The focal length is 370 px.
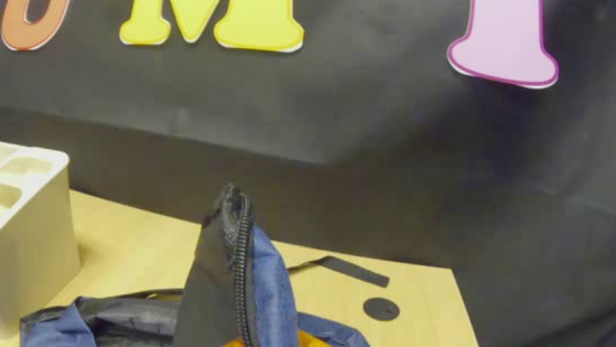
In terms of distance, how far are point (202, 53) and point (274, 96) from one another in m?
0.154

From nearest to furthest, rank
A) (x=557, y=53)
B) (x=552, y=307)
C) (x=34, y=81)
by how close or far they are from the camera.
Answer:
(x=557, y=53) < (x=552, y=307) < (x=34, y=81)

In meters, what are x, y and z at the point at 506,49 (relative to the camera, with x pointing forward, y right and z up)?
(0.433, 0.279, 0.198)

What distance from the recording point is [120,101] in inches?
24.65

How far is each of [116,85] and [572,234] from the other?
2.853 feet

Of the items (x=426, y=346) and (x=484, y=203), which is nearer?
(x=426, y=346)

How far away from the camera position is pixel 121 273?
486mm

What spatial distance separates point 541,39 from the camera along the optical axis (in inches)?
16.23

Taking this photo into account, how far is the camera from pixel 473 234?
1.863ft

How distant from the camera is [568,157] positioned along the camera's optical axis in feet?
1.517

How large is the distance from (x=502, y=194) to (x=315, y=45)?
1.253 feet

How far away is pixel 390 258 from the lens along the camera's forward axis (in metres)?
0.638

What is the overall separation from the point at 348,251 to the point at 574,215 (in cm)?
40.8

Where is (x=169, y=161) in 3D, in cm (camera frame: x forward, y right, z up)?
(63.6, -25.0, 2.8)

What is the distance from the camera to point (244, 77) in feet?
1.848

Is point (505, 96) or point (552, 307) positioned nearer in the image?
point (505, 96)

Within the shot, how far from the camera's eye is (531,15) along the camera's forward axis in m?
0.405

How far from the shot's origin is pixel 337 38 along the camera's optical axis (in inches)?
20.03

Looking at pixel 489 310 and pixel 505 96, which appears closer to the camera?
pixel 505 96

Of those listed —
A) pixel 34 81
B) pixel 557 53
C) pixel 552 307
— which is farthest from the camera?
pixel 34 81

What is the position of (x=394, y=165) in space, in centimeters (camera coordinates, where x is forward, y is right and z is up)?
(55.0, 13.2, 1.7)

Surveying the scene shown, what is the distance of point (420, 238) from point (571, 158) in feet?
0.989

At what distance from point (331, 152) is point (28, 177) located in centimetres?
45.3
